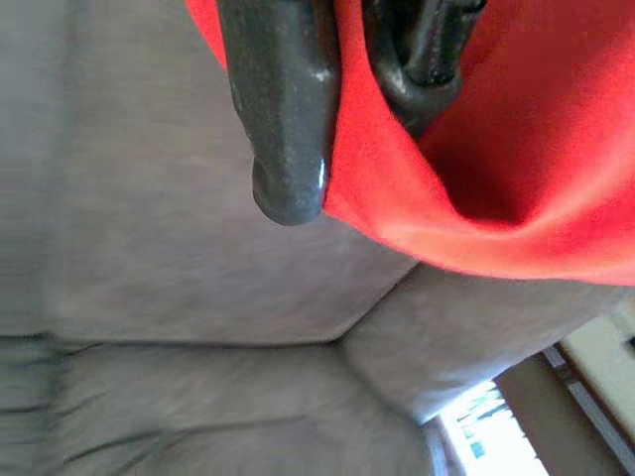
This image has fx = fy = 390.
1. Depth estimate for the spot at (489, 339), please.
59.3 cm
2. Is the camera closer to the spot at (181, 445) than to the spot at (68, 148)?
No
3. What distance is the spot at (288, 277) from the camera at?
53.1 cm
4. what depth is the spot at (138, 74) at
32.6 cm
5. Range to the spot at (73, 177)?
37.0 cm
